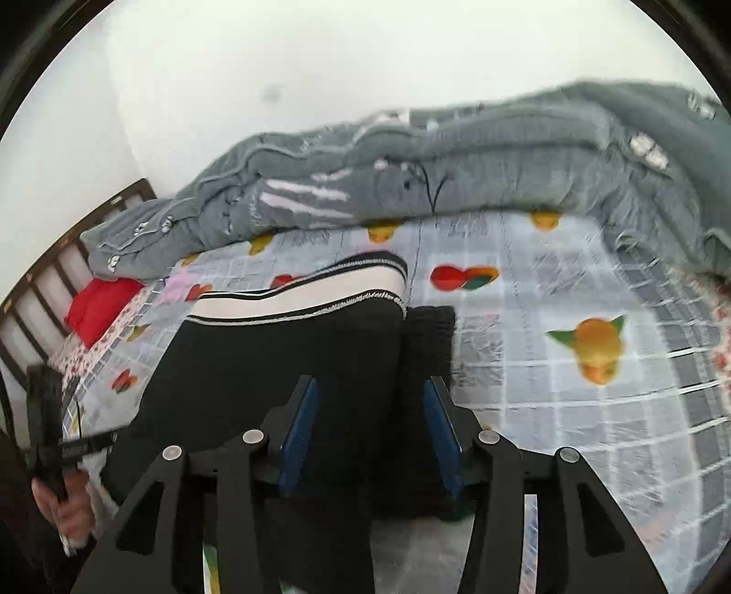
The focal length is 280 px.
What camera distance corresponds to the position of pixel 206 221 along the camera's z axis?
0.570 m

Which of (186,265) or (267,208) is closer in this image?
(267,208)

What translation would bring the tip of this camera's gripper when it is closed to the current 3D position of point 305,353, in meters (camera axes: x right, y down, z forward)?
(-0.052, -0.004, 0.084)

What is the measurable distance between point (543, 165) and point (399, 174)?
0.645 feet

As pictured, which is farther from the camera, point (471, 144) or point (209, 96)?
point (209, 96)

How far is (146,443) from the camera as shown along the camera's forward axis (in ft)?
0.617

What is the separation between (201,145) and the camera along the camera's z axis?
2.347ft

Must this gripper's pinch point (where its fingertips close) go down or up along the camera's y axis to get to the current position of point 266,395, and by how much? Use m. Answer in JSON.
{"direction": "down", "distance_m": 0.027}

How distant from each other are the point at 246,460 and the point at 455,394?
174 millimetres

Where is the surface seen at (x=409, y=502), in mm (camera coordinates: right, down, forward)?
(22, 112, 138)

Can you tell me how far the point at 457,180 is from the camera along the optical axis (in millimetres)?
330

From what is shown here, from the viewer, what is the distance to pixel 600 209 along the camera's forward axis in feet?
0.898

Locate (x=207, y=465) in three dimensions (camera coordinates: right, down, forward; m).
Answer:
(-0.049, 0.046, 0.065)

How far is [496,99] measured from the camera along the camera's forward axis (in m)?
0.451

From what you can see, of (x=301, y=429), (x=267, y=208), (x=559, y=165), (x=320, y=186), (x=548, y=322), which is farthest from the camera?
(x=267, y=208)

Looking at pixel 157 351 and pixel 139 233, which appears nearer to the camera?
pixel 157 351

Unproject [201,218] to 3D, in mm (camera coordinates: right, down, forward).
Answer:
(-414, -227, 576)

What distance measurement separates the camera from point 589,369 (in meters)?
0.173

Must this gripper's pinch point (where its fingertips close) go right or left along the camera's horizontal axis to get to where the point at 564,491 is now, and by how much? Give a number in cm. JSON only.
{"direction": "right", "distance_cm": 5.0}

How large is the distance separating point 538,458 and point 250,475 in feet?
0.278

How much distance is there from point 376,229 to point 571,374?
33.7 centimetres

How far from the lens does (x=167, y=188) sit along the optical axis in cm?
87.4

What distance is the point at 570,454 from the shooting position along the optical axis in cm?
6.2

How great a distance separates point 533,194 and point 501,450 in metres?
0.355

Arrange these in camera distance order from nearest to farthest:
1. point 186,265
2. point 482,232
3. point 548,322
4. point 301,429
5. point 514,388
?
point 301,429, point 514,388, point 548,322, point 482,232, point 186,265

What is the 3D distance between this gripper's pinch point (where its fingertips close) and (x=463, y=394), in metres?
0.105

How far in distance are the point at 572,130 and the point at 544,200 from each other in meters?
0.111
